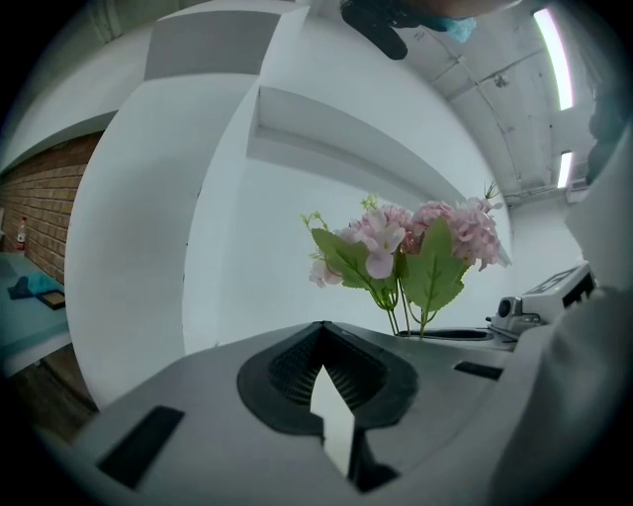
How far is the spot at pixel 248,306 from where the picture was taken? Use a full sentence. The depth at the spot at pixel 248,306 is 38.0 cm.
Compare the depth of the spot at pixel 271,322 and the spot at pixel 311,331. Which is farther? Use a full sentence. Depth comparison of the spot at pixel 271,322 and the spot at pixel 311,331: the farther is the spot at pixel 271,322.
Determine the additional camera distance of the spot at pixel 373,147 over the spot at pixel 216,216. Use a full sentence. Compared with the spot at pixel 216,216, the spot at pixel 373,147 is farther from the lens by 15.5 cm.
Can you tell how far the spot at pixel 261,233 is from the camera? Use a full sentence. In this image, the depth of the spot at pixel 261,233 is roughly 39.9 cm.
dist the spot at pixel 271,322 to the spot at pixel 311,331? Use a full sentence. A string stretched from the spot at pixel 271,322 to the spot at pixel 311,331 would measure 36.6 cm.
Please tell me the depth of the spot at pixel 447,176 as seen from the camera. Use a full sentence. The distance from the camera to the spot at pixel 447,176 is 48.6 cm.
